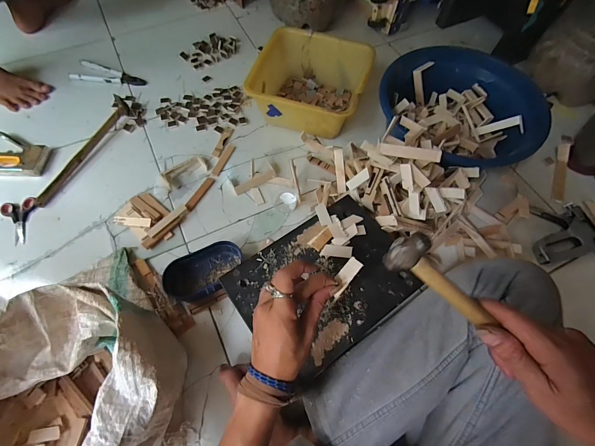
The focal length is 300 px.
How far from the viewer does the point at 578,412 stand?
229 millimetres

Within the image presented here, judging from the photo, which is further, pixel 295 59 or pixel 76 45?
pixel 76 45

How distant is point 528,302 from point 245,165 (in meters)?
0.604

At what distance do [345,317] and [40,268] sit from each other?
63.0 cm

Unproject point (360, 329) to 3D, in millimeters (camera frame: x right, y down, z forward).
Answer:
(95, 162, 451)

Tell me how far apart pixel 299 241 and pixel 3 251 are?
63.8cm

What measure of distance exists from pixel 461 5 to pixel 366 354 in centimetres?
101.4

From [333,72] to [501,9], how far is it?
467 mm

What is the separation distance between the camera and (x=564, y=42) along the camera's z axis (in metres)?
0.757

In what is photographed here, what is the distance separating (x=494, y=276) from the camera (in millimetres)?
407

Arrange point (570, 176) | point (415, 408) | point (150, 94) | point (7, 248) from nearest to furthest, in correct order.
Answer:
1. point (415, 408)
2. point (7, 248)
3. point (570, 176)
4. point (150, 94)

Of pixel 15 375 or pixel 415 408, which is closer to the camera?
pixel 415 408

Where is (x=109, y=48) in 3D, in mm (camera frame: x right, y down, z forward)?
(-565, -522, 911)

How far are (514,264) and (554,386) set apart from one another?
0.203 metres

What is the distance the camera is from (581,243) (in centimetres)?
64.0

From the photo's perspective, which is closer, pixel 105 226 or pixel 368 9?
pixel 105 226

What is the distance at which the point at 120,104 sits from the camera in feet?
2.540

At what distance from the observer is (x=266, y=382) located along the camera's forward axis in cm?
31.3

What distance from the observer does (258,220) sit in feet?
2.229

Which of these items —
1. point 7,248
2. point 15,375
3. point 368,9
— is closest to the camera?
point 15,375

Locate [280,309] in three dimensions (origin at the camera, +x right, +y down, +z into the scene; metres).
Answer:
(-0.018, 0.091, 0.313)

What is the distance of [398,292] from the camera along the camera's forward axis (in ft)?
1.557

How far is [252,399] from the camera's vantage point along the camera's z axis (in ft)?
1.019
